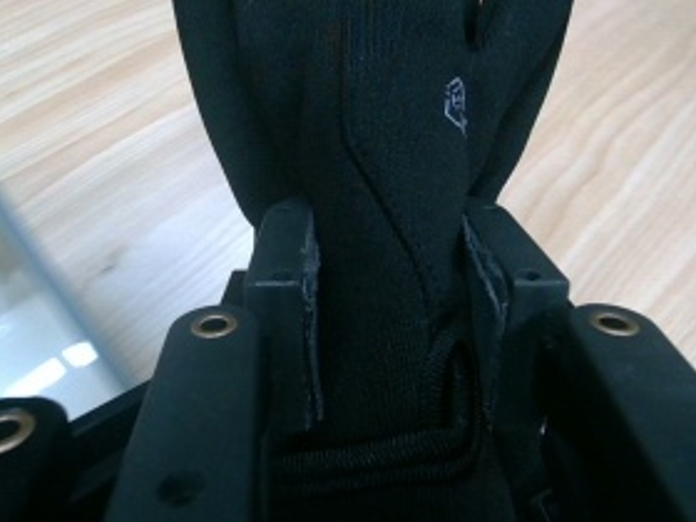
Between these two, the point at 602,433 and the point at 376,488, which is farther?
the point at 376,488

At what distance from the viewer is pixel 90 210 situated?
26.1cm

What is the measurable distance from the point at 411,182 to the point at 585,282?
0.724 ft

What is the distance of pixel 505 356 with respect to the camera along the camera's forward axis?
0.09 metres

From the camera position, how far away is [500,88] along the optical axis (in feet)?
0.36

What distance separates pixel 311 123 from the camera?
102 millimetres

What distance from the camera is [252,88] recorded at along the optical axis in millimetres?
109

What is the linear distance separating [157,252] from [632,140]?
0.29 meters

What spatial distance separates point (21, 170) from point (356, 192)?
234mm

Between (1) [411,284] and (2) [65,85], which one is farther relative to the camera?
(2) [65,85]

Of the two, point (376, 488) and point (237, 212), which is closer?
point (376, 488)

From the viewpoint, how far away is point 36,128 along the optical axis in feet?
0.91

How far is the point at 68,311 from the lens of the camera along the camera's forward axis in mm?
238

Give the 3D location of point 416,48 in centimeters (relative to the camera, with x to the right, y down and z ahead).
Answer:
(1.3, -3.9, 9.8)

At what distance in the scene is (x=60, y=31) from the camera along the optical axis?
1.001ft

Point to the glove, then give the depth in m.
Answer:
(379, 125), 0.098 m

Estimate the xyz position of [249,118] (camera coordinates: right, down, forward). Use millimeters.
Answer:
(-21, -30, 114)

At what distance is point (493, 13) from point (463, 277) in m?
0.05
